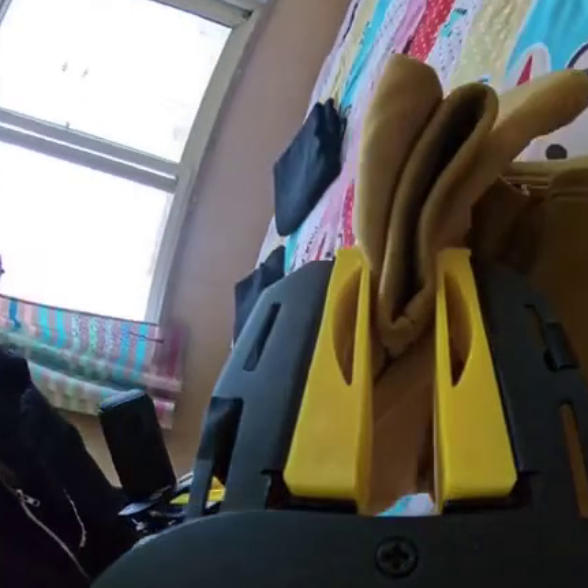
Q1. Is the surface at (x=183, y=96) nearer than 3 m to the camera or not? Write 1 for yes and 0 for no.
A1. 1

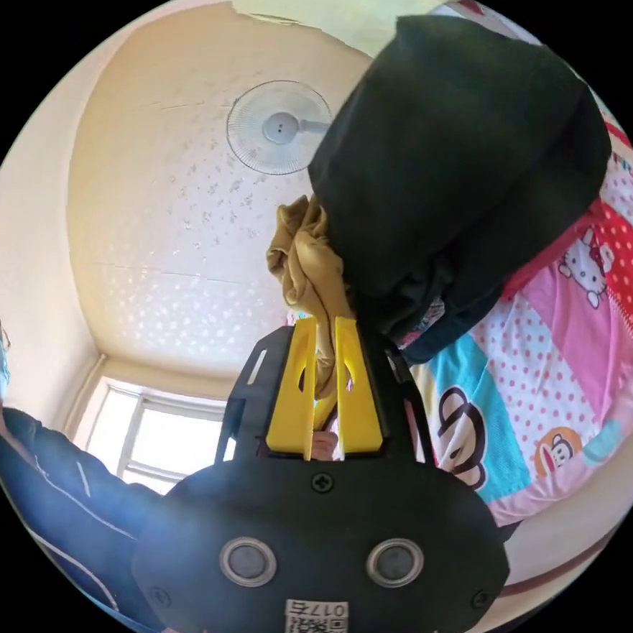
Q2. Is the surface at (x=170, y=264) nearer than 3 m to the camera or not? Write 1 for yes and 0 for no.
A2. 1

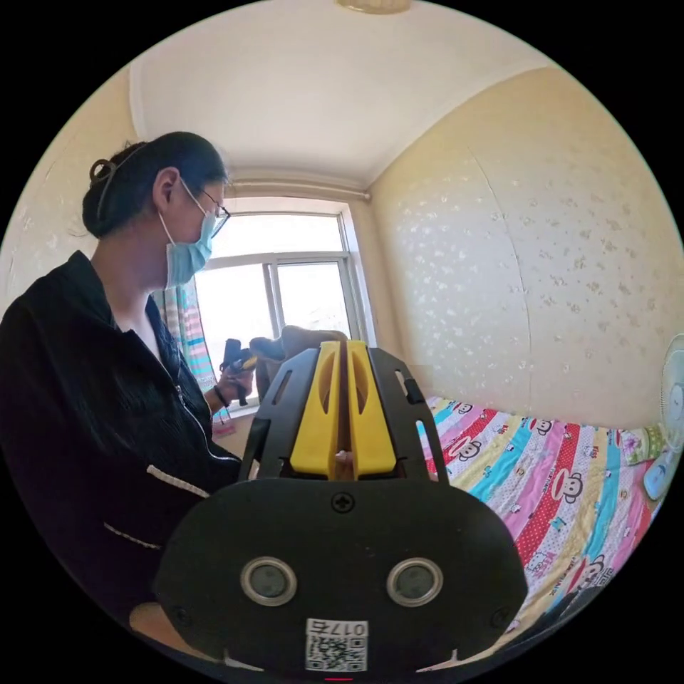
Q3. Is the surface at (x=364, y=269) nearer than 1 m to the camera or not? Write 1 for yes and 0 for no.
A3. 0

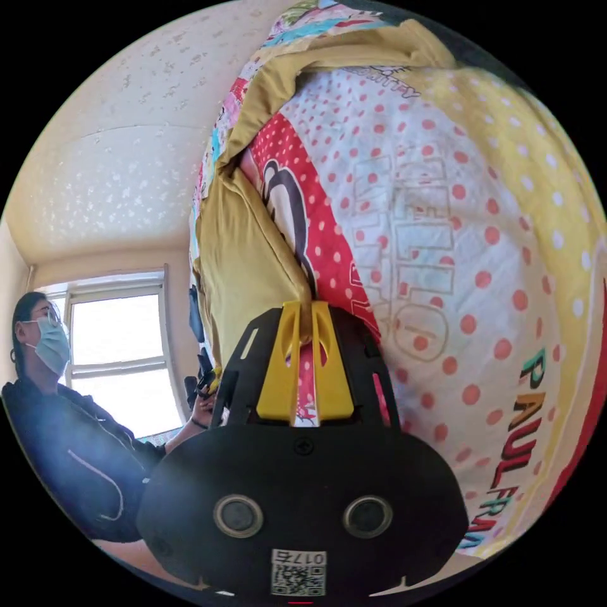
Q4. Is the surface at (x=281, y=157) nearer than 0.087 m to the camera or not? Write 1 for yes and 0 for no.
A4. 0

